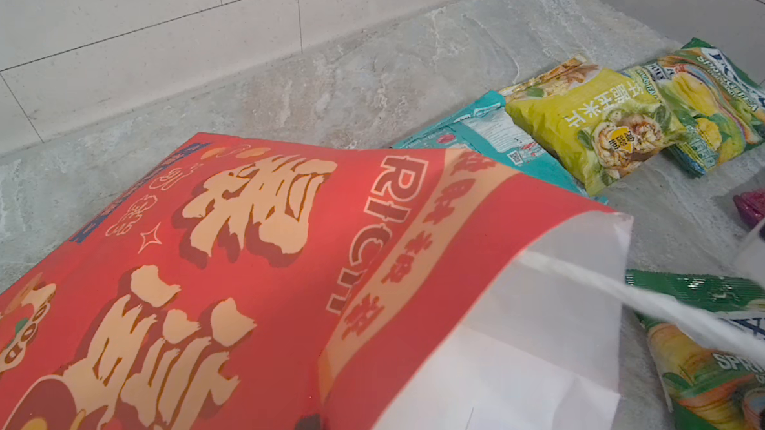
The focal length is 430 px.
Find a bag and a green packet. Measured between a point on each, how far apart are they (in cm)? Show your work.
Bag: pixel (591, 113), depth ≈ 42.9 cm
Green packet: pixel (729, 113), depth ≈ 44.7 cm
Gap in the image plane ≈ 15.5 cm
Depth gap = 44.7 − 42.9 = 1.8 cm
Distance = √(gap in the image plane² + depth gap²) = √(15.5² + 1.8²) = 15.6 cm
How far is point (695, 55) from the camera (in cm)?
49.2
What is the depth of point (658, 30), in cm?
65.3
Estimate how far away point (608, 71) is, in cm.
45.8
